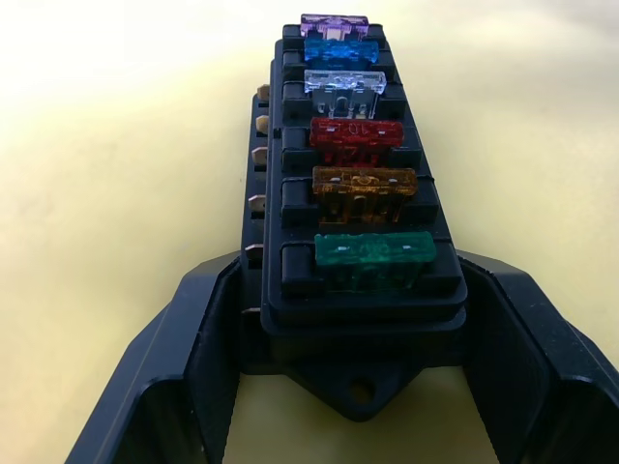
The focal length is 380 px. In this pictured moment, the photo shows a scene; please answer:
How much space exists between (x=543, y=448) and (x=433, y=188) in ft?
0.169

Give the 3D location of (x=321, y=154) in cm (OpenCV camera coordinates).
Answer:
(0.2, -1.8, 9.0)

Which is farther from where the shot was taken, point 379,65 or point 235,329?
point 379,65

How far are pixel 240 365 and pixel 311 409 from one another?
1.8 centimetres

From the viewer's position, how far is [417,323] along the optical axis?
72 mm

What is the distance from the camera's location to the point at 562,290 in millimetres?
102

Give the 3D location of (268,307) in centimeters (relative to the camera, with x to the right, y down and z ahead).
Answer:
(-0.8, 1.4, 7.0)

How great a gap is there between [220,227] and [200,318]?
50 mm

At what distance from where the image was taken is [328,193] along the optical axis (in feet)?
0.251

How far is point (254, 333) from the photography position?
0.259 ft

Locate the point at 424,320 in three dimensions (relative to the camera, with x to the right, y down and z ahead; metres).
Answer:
(0.021, 0.017, 0.072)

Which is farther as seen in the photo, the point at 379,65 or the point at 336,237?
the point at 379,65

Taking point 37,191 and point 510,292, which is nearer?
point 510,292

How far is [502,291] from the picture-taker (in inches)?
2.74

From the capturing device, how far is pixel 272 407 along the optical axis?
0.082 meters

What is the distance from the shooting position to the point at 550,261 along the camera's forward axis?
10.7cm

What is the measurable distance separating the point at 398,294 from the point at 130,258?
74 millimetres

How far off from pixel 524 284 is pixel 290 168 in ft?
0.179

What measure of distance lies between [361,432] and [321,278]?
0.120 ft

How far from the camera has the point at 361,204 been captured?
0.079 m

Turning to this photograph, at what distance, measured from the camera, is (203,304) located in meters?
0.066
